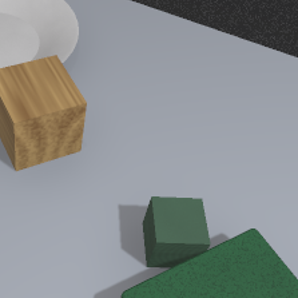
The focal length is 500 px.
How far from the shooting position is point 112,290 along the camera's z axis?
0.285 metres

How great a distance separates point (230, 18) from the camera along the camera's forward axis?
202.6 cm

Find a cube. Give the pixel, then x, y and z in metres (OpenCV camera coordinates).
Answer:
(174, 230), at (0.014, 0.045, 0.283)

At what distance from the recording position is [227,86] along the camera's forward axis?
41.5cm

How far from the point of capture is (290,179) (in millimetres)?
363

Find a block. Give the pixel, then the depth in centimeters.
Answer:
(36, 111), 29.6 centimeters

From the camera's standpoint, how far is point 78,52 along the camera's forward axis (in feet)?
1.343
